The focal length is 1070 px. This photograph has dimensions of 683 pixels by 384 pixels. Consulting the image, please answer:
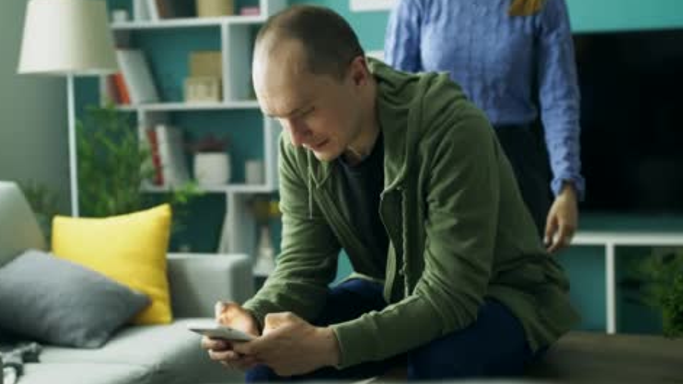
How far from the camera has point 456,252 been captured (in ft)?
5.86

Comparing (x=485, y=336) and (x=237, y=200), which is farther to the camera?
(x=237, y=200)

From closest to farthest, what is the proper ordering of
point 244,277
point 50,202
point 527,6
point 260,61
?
point 260,61 < point 527,6 < point 244,277 < point 50,202

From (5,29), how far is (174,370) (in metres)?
2.40

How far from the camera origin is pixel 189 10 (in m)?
4.79

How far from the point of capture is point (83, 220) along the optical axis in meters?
3.19

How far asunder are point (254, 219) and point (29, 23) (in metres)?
1.41

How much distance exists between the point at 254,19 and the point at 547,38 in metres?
2.22

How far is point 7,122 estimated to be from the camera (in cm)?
457

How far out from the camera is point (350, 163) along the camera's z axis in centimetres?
195

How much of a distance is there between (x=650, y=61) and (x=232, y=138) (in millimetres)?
1846

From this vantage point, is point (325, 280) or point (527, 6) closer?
point (325, 280)

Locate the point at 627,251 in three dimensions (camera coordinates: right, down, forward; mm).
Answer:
(1172, 244, 4402)

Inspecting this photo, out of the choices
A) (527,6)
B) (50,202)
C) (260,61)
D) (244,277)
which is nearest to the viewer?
(260,61)

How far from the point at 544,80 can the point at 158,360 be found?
1.16m

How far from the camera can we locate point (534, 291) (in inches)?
75.2

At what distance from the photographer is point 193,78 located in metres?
4.65

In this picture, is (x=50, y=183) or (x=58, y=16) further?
(x=50, y=183)

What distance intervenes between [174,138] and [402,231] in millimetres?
2991

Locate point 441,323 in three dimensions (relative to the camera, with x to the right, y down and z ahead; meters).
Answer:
(0.17, 0.22, 1.78)

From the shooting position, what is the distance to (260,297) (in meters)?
1.98

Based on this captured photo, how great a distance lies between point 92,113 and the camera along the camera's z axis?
4.74 metres

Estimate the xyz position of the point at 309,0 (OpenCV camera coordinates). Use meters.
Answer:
(-0.14, -0.84, 4.69)
